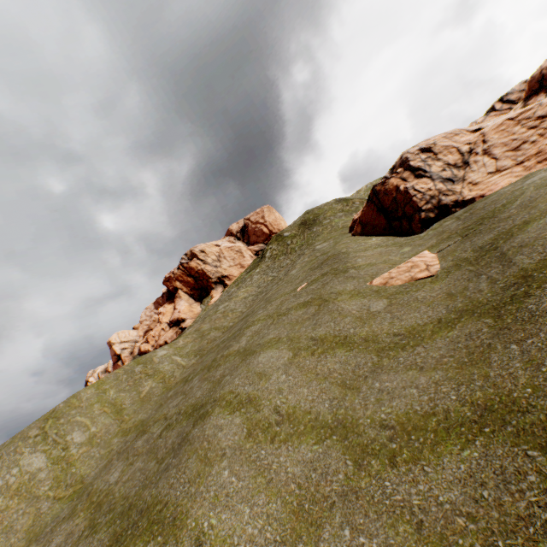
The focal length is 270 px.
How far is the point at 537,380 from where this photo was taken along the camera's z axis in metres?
4.32

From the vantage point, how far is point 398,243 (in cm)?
1689

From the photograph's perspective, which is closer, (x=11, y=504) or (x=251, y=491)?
(x=251, y=491)

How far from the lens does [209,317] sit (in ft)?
96.8

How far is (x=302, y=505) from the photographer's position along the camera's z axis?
16.9 ft

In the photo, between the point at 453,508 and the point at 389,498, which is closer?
the point at 453,508

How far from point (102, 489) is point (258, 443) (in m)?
8.15

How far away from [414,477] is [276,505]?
269 cm

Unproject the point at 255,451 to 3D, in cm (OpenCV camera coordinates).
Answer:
(-44, 444, 682)

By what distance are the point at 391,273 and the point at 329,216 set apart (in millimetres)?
28160

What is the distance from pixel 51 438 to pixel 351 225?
2769cm

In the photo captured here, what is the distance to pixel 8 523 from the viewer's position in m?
11.4

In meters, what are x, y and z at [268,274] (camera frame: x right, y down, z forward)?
(-0.60, 0.16, 35.12)

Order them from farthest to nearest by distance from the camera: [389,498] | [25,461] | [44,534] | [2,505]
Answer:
[25,461], [2,505], [44,534], [389,498]

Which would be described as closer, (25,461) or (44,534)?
(44,534)

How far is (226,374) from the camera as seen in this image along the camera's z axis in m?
12.0

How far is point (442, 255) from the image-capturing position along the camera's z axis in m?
11.4

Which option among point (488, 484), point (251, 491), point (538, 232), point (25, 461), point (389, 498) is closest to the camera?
point (488, 484)

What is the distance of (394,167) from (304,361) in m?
20.5

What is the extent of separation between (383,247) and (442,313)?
32.3 ft

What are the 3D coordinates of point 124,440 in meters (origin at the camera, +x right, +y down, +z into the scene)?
(-7.76, 8.69, 14.23)

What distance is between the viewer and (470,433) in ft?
14.6

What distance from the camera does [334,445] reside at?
6035mm
